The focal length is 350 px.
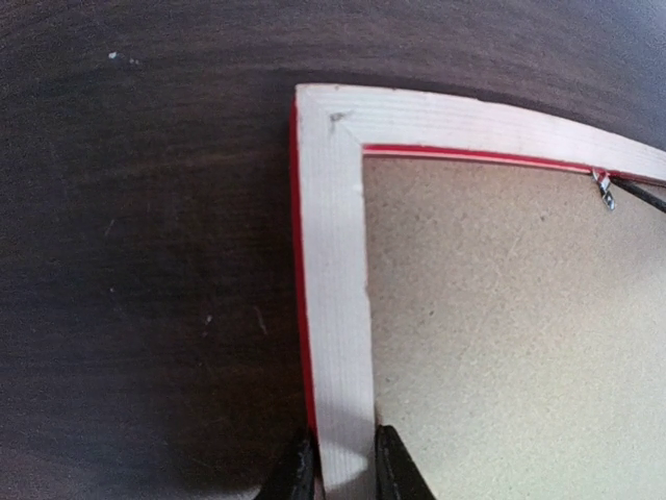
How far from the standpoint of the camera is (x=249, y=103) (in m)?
0.10

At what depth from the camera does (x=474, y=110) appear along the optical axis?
8.9cm

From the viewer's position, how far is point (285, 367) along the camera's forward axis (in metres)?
0.10

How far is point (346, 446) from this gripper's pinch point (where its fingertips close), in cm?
1.3

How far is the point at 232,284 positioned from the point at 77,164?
6.2 cm

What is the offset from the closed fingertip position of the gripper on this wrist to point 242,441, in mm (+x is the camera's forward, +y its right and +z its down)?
(2, -32, 3)

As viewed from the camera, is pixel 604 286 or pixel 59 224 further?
pixel 604 286

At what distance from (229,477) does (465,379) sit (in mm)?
82

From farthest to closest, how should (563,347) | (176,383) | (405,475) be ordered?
(563,347), (176,383), (405,475)

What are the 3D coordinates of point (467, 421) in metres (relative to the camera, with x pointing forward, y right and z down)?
(0.102, 0.041, 0.053)

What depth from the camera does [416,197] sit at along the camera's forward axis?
3.81 inches

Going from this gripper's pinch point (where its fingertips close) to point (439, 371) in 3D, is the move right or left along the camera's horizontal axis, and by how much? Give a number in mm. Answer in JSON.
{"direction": "right", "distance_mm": 28}

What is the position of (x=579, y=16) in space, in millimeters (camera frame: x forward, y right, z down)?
(133, 134, -138)

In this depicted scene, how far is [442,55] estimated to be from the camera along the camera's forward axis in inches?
4.34

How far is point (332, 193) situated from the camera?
0.263 feet

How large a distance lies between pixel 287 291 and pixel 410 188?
0.04 meters

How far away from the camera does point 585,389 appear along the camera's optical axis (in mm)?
116

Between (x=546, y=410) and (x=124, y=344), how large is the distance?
0.15 m

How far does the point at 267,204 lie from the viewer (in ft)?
0.32

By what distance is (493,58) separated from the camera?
11.6cm

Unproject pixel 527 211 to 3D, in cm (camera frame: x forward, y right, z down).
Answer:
(10.6, 6.3, -1.6)

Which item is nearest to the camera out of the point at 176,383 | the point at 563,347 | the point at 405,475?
the point at 405,475

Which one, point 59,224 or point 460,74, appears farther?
point 460,74

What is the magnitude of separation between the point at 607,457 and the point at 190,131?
0.755 feet

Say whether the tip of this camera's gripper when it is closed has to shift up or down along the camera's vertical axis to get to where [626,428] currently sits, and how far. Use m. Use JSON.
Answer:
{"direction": "down", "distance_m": 0.036}

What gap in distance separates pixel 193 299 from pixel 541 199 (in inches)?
4.63

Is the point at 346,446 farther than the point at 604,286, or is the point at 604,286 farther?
the point at 604,286
